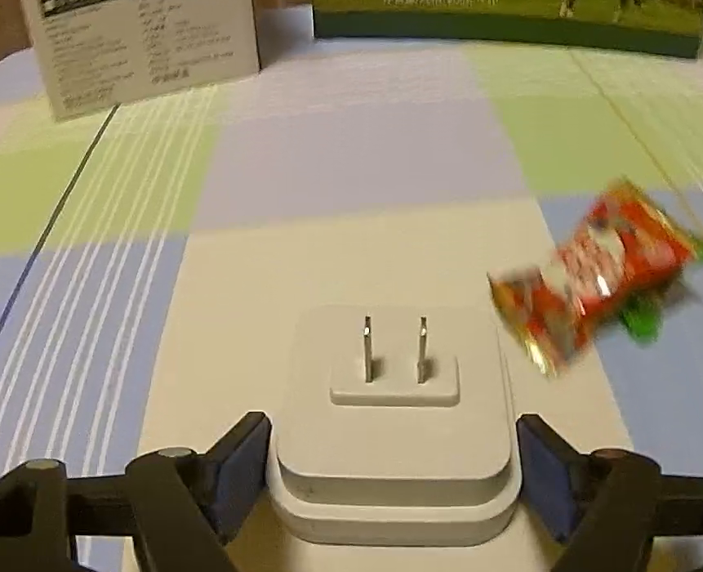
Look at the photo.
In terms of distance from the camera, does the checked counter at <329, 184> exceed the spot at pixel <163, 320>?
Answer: Yes
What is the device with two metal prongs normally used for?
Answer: It is normally used to draw power from an electrical wall outlet.
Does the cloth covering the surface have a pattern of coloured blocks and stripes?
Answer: Yes, the cloth has a pattern of coloured blocks and stripes.
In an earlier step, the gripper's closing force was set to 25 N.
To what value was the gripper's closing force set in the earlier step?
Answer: 25 N.
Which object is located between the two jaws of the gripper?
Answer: The white plug adapter.
